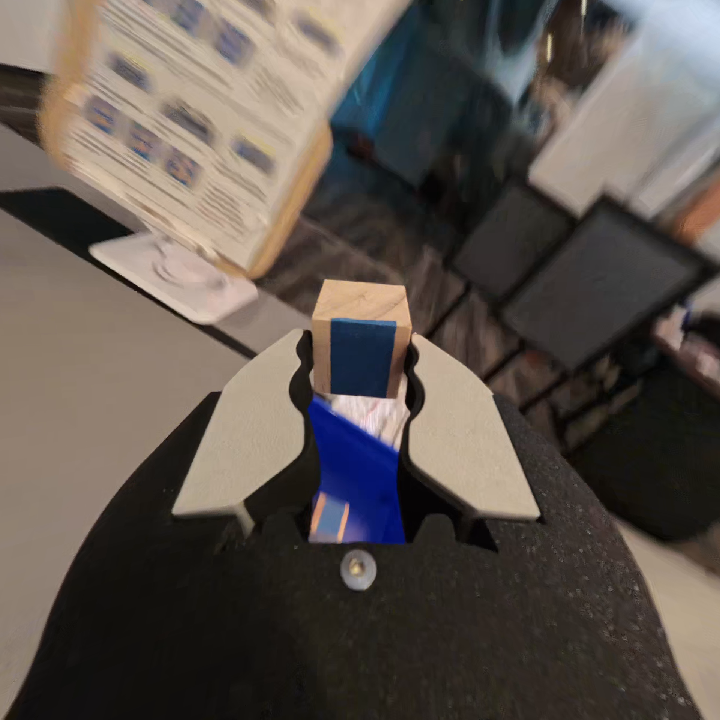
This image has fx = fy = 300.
(1) Guess how far the surface at <653, 267> is from the lens. [centimetres]
Solution: 55.3 centimetres.
(2) From this vantage point, how far off is the surface at <485, 362> in centimetres?
Solution: 246.1 centimetres.
(3) How far from the camera would you say the surface at <618, 496> is in centimetres?
Solution: 83.2 centimetres.
